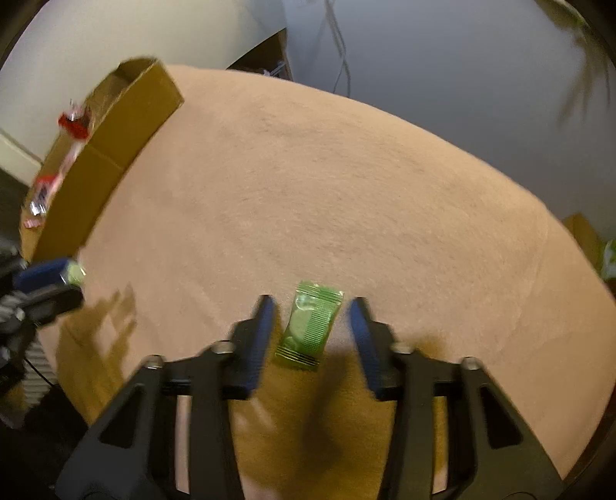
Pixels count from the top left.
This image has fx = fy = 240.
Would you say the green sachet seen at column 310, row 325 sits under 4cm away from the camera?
no
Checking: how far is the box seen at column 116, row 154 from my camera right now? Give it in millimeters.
167mm
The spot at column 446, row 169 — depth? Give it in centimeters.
12.3cm
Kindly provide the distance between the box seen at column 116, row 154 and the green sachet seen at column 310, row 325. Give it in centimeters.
24.3cm
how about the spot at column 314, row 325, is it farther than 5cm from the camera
yes
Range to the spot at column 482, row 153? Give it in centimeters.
44.9cm
